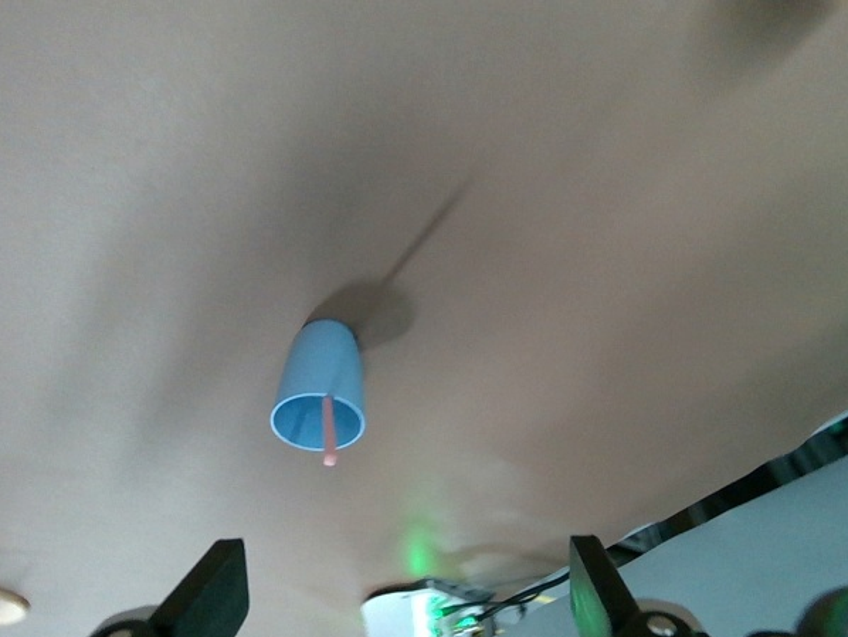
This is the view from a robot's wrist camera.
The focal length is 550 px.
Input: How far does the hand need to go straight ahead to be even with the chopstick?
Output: approx. 10.3 in
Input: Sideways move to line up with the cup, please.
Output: left by 3.4 in
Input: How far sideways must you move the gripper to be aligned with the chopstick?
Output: left by 3.0 in
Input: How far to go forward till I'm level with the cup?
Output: approx. 11.3 in
